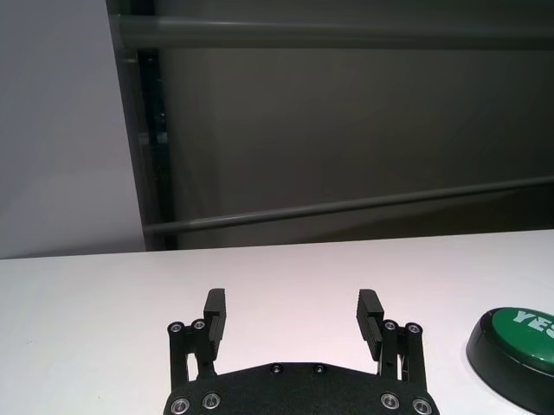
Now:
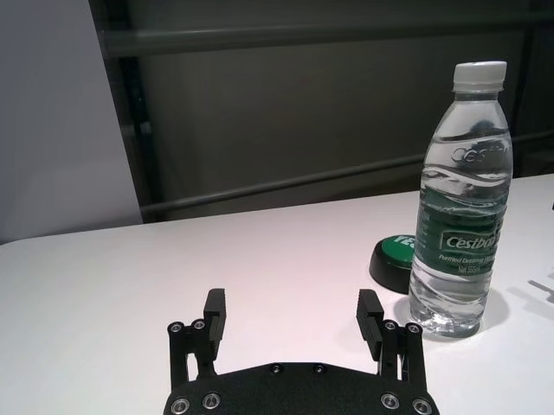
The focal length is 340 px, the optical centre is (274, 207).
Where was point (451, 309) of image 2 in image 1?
out of view
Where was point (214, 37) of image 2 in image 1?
[248, 31]
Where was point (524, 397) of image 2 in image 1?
out of view
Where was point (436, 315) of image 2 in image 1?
out of view
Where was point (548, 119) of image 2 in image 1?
out of view
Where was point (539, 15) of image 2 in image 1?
out of view
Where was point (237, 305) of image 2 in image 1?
hidden
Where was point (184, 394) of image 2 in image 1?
on the gripper
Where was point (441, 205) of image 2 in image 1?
out of view
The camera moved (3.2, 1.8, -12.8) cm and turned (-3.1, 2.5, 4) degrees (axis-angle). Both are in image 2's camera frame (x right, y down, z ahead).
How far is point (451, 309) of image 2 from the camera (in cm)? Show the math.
Match in image 1: out of view, so can't triangulate
Depth by eye ≈ 29.8 cm
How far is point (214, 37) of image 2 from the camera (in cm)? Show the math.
Match in image 1: (248, 31)
Lens distortion: small
Corrected for the turn = (248, 31) rotated by (3.1, -2.5, -4) degrees = (219, 9)
Disparity in y = 9 - 37 = -28 px
Pixels from centre = 9 - 207 = -198 px
Depth = (focal length · move down - pixels from centre · move ahead) / disparity = (340 · 1.8 - (-198) · (-12.8)) / (-28) = (612 - 2534.4) / (-28) = -1922.4 / (-28) = 68.7 cm
